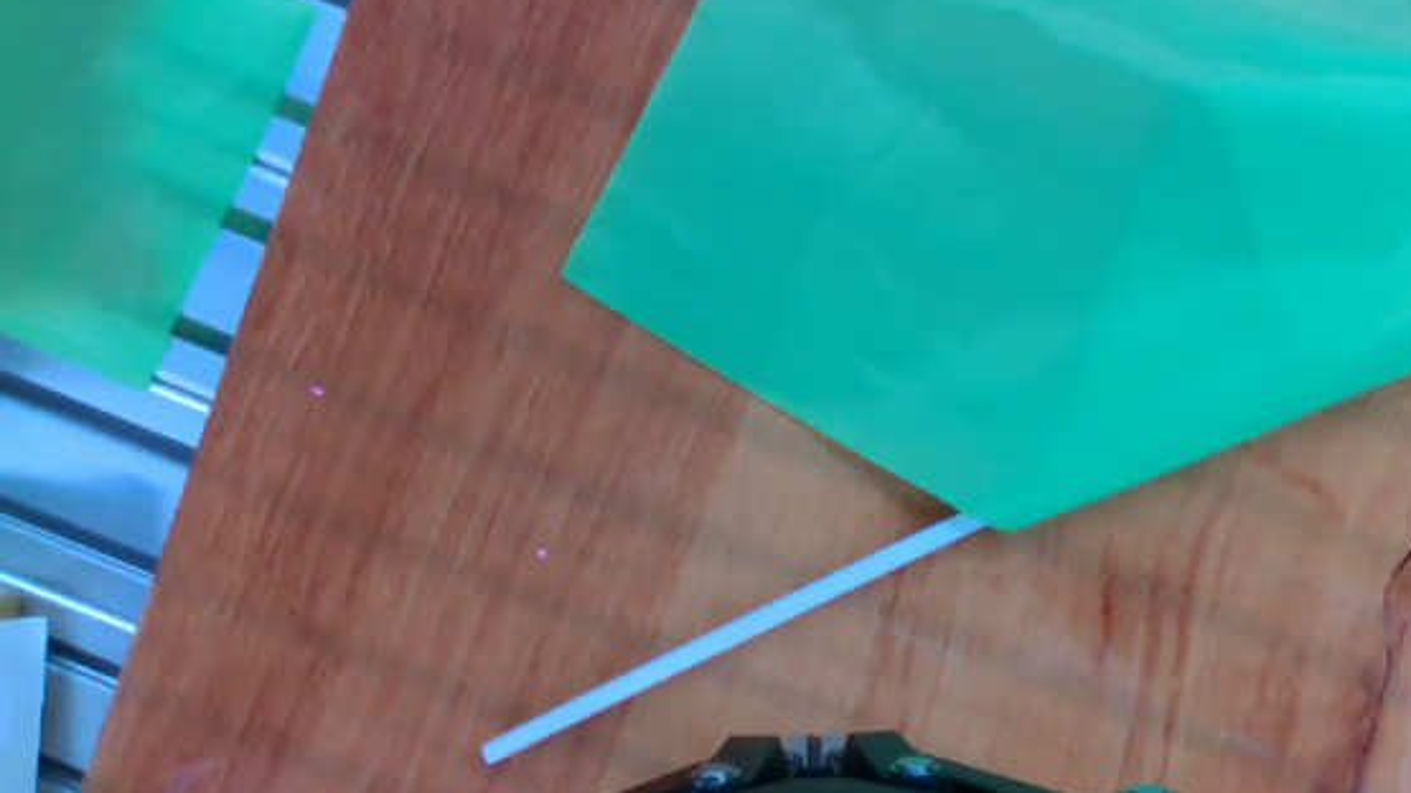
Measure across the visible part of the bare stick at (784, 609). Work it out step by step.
True size ~ 17.9 cm
Endpoints: (484, 754), (972, 519)
Size in the image = sqrt((972 - 484)**2 + (754 - 519)**2) = 542 px
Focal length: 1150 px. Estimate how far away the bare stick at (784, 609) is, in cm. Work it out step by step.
Depth = focal length * true size / size in the image = 1150 * 17.9 / 542 = 38.0 cm
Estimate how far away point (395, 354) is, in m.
0.379
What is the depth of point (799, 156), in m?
0.369
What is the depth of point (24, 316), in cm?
38.0
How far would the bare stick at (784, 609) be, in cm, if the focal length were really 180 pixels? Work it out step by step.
Depth = focal length * true size / size in the image = 180 * 17.9 / 542 = 5.9 cm
